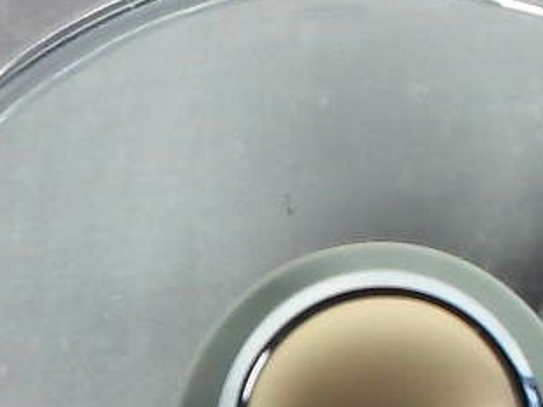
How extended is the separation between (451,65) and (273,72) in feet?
0.42

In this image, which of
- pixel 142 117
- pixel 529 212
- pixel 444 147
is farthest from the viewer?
pixel 142 117

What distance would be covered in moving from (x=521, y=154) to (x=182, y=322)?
0.24 metres

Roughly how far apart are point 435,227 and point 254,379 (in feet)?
1.33

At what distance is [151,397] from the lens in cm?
46.6

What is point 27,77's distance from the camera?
18.0cm

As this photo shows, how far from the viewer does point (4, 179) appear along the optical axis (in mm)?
561

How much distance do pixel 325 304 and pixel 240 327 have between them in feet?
0.08

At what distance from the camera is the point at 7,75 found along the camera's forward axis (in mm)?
179

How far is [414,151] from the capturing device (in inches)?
20.66

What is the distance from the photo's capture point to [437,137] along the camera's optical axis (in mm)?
527

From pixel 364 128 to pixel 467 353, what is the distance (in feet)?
1.46

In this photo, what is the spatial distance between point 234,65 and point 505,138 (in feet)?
0.67

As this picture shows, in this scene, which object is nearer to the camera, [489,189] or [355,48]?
[489,189]

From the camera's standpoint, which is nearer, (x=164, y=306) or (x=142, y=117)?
(x=164, y=306)

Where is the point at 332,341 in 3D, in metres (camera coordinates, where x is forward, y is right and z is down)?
(0.107, 0.008, 0.019)

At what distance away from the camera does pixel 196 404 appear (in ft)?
0.43

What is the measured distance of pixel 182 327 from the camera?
1.590 ft

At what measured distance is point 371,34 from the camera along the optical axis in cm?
58.1

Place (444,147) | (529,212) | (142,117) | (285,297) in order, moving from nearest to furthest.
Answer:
(285,297), (529,212), (444,147), (142,117)

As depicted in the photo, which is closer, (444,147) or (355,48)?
(444,147)

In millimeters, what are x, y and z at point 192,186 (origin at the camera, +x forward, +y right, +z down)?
(538, -51, -11)

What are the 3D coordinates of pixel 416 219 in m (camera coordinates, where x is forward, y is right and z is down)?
(0.505, 0.093, 0.010)
